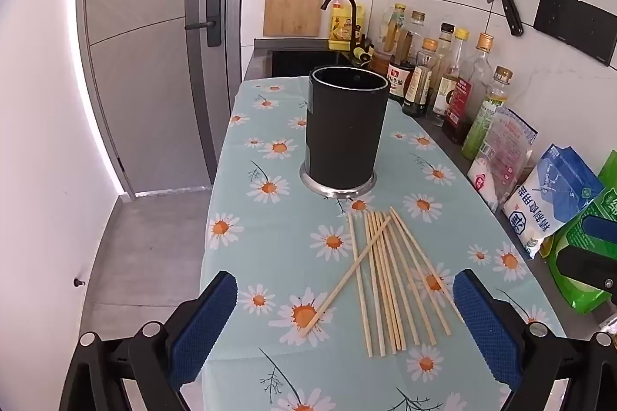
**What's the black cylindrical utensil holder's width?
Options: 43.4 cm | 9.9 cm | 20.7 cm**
9.9 cm

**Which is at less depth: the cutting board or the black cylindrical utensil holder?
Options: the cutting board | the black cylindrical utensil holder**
the black cylindrical utensil holder

